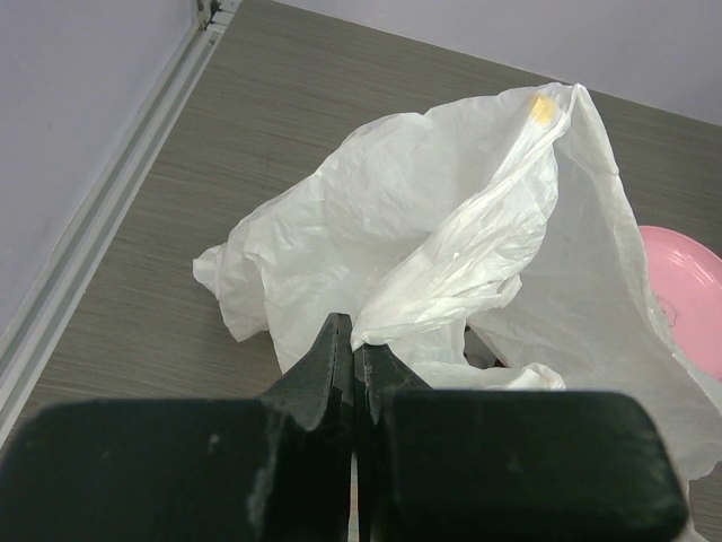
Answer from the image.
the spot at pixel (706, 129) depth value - 26in
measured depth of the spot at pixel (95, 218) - 18in
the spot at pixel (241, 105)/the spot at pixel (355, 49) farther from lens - the spot at pixel (355, 49)
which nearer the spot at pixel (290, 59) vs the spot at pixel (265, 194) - the spot at pixel (265, 194)
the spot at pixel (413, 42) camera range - 25in
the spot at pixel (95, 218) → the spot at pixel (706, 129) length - 33in
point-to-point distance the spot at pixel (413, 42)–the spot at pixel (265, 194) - 13in
